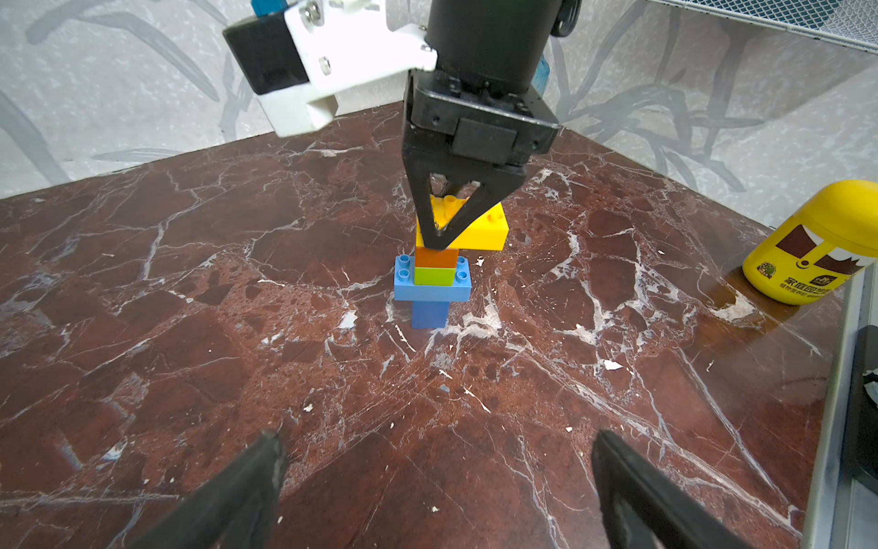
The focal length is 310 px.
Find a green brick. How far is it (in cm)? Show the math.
Pixel: (428, 275)
Edge pixels: (414, 275), (454, 278)
Size in pixels = √((454 - 414)² + (278 - 275)²) = 40 px
Real size ≈ 3.1 cm
Distance = focal length × real size / size in pixels = 310 × 3.1 / 40 = 24.0 cm
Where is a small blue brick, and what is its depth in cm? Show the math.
Pixel: (428, 311)
Edge pixels: (412, 314), (448, 315)
Size in pixels = √((448 - 412)² + (315 - 314)²) = 36 px
Real size ≈ 3.3 cm
Distance = focal length × real size / size in pixels = 310 × 3.3 / 36 = 28.4 cm
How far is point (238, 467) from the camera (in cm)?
7.7
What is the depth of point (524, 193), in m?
0.456
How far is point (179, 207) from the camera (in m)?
0.366
